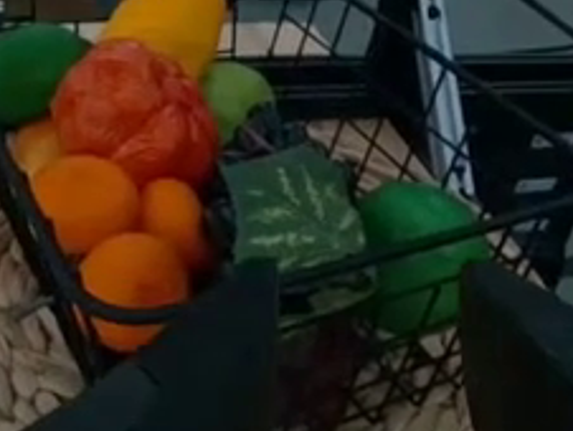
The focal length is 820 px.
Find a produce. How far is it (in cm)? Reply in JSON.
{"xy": [133, 117], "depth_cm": 34.0}
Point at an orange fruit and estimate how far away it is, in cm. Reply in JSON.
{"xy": [87, 193], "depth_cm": 32.2}
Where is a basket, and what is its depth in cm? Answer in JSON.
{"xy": [386, 105], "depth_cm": 64.3}
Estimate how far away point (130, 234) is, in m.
0.315
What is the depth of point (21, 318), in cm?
39.4
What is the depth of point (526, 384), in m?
0.082
